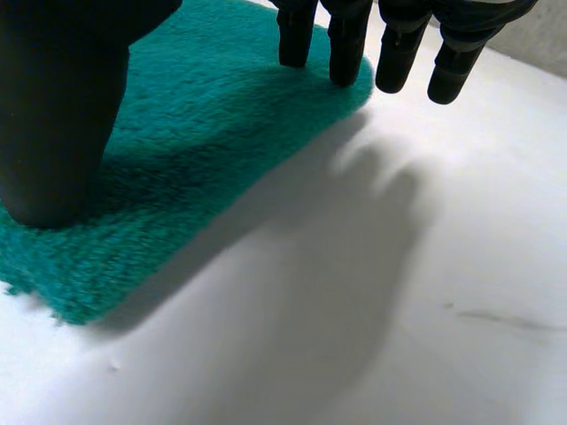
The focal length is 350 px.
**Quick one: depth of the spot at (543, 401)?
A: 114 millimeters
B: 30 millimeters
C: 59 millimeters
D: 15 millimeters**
A: 114 millimeters

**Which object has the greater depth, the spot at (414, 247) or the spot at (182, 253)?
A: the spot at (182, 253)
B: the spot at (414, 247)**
B: the spot at (414, 247)

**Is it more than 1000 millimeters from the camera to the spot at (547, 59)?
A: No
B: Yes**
A: No

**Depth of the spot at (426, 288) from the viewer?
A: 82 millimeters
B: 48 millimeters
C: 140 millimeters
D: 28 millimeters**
C: 140 millimeters

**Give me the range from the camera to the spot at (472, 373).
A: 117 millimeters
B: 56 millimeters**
A: 117 millimeters

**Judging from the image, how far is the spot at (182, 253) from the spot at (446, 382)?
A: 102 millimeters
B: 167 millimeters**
A: 102 millimeters

